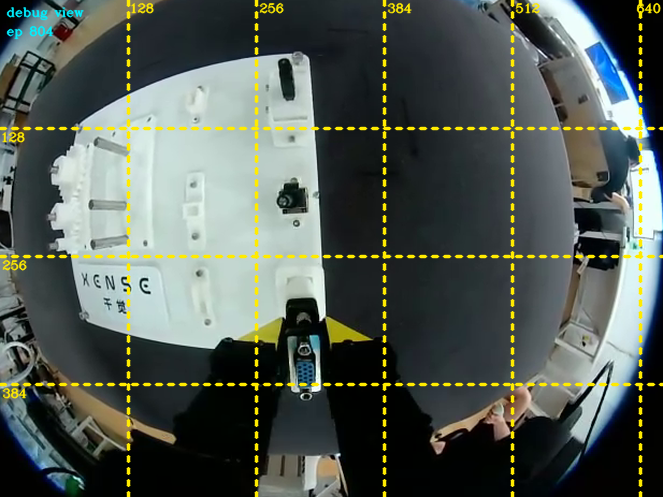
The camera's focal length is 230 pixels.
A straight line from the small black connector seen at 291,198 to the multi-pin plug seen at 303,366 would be 3.8 inches long.
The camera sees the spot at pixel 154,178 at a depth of 5.5 inches.
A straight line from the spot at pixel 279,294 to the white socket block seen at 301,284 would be 0.8 inches long.
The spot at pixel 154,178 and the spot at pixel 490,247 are 12.8 inches apart.
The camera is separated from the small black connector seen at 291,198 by 5.4 inches.
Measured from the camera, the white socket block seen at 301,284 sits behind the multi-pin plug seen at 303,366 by 1.4 inches.
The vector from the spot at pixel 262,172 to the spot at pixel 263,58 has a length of 4.3 inches.
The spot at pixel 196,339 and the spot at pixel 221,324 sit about 1.3 inches from each other.
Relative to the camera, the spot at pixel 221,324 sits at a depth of 6.5 inches.
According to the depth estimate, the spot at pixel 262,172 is 6.0 inches from the camera.
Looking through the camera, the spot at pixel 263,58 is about 5.4 inches away.
